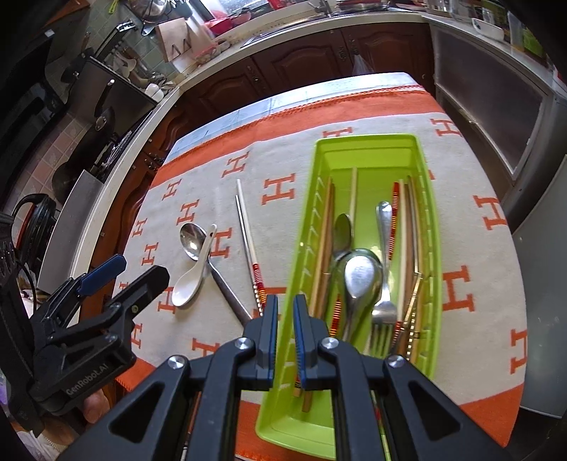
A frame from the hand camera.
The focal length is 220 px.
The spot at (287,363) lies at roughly 6.1 inches from the camera.
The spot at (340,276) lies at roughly 7.1 inches from the camera.
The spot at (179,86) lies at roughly 27.4 inches from the camera.
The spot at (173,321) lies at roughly 10.2 inches from the camera.
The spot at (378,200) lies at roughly 8.5 inches from the camera.
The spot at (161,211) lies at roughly 15.6 inches from the camera.
